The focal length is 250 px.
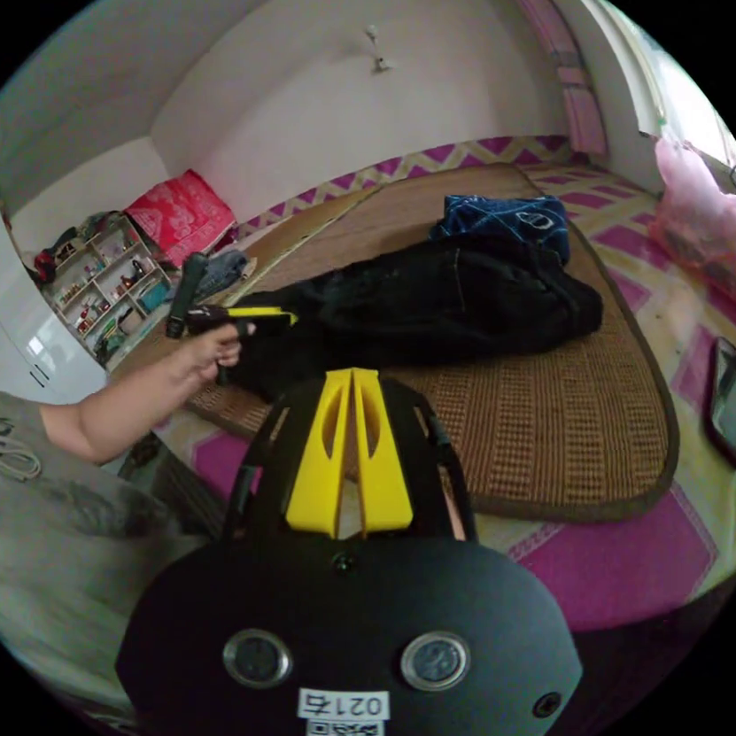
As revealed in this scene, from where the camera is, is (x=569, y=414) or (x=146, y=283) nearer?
(x=569, y=414)

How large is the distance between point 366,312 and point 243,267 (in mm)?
836

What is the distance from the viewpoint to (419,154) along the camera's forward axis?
5.357 feet

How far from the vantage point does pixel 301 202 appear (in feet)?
7.565

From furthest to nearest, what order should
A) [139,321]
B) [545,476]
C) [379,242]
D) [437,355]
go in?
[139,321]
[379,242]
[437,355]
[545,476]

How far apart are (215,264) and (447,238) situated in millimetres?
1063

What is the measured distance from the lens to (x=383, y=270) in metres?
0.514

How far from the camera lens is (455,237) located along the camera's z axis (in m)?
0.436

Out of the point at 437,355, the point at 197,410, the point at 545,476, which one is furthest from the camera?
the point at 197,410

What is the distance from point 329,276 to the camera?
0.617 m

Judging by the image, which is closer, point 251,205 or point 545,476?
point 545,476

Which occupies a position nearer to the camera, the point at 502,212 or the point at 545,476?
the point at 545,476

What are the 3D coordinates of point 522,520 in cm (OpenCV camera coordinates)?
(14.6, 14.1, 18.5)

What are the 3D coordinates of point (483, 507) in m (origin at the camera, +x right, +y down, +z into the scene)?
(0.112, 0.132, 0.207)

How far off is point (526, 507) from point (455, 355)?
0.196 m

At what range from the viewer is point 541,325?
0.263 meters

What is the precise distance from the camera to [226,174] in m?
2.203

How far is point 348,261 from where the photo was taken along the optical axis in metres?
0.740

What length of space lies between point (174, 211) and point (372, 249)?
309.8 cm

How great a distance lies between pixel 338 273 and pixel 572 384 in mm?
546

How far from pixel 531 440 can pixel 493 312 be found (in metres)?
0.163

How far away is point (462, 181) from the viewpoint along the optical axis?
3.911 feet

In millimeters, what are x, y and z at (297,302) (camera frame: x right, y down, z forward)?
(-169, -158, 578)
